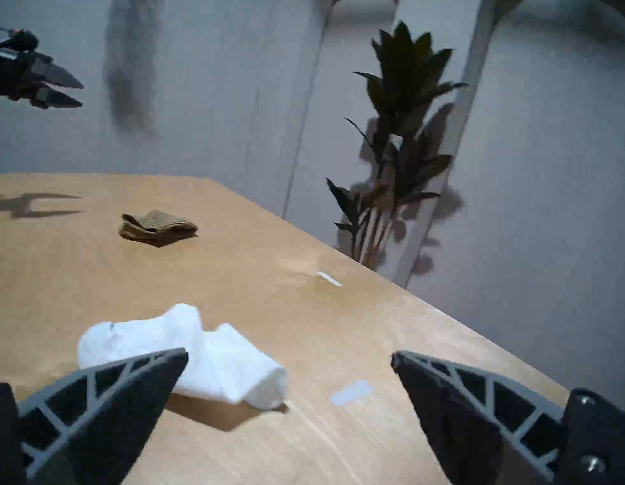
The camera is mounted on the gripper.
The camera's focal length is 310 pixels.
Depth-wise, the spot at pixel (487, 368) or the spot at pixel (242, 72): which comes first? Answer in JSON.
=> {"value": "spot at pixel (487, 368)"}
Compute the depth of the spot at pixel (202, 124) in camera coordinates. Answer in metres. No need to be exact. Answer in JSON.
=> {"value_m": 2.4}
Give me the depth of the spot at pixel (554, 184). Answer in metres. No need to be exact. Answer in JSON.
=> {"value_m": 1.4}
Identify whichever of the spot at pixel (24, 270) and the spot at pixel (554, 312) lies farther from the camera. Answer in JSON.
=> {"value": "spot at pixel (554, 312)"}
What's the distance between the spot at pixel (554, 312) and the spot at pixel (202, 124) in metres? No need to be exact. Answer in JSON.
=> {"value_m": 2.6}
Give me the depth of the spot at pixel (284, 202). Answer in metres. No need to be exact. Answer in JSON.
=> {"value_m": 2.8}
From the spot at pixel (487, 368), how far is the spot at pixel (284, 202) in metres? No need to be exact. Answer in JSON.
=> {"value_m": 2.5}
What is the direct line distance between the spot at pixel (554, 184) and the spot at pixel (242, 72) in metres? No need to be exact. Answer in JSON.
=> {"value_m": 2.3}
